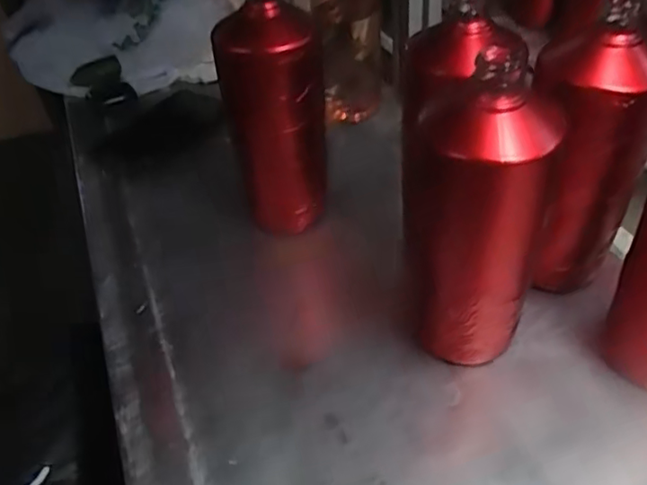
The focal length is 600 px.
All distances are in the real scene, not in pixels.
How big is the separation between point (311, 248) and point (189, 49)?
38.4 centimetres

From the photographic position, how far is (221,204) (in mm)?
592

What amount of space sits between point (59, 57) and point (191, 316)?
0.656m

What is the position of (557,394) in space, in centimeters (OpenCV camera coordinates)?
(16.1, 10.5, 41.1)

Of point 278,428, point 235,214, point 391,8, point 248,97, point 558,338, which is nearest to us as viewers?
point 278,428

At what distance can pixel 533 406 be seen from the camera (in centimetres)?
40.6

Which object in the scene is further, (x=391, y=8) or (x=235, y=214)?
(x=391, y=8)

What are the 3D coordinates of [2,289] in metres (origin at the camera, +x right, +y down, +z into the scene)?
(-0.456, 0.067, 0.850)

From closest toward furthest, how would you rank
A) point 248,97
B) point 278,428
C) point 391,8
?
point 278,428
point 248,97
point 391,8

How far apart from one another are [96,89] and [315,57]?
429mm

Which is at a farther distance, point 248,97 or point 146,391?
point 248,97

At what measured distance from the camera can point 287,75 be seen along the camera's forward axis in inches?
18.22

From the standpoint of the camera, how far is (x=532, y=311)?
454 millimetres

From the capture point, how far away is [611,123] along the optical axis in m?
0.380

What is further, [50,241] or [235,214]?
[50,241]

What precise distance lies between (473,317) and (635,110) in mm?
165

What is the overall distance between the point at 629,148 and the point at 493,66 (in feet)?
0.436

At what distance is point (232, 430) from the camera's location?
405 mm

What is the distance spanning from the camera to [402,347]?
43.4cm

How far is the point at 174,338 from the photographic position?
0.474m

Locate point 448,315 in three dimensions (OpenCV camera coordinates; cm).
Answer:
(8.3, 4.9, 39.8)

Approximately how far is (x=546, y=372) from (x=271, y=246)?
25.5 centimetres

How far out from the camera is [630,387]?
416 millimetres
